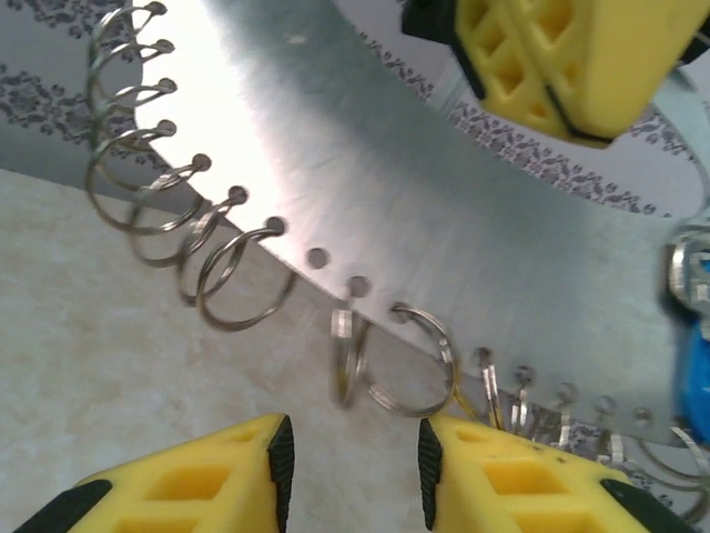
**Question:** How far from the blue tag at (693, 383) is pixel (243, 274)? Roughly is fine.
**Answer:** 23 in

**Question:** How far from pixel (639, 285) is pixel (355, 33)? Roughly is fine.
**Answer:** 3 in

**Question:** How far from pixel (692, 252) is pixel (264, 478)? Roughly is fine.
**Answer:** 4 in

